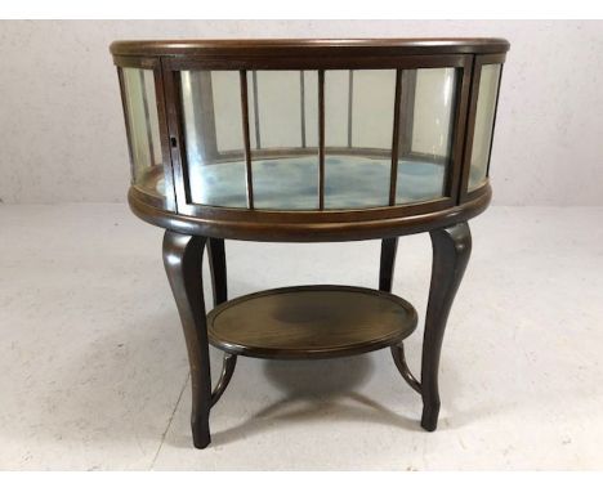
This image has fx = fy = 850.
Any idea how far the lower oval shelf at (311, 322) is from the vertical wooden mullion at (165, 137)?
Looks like 58 centimeters.
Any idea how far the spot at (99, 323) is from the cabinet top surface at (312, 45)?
Looks like 116 centimeters.
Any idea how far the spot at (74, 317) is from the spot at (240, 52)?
Looks like 115 centimeters.
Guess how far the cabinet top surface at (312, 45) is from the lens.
Its depth is about 133 centimeters.
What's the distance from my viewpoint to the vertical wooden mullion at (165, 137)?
Looks like 146 centimeters.
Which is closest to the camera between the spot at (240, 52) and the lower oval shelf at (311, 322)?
The spot at (240, 52) is in front.
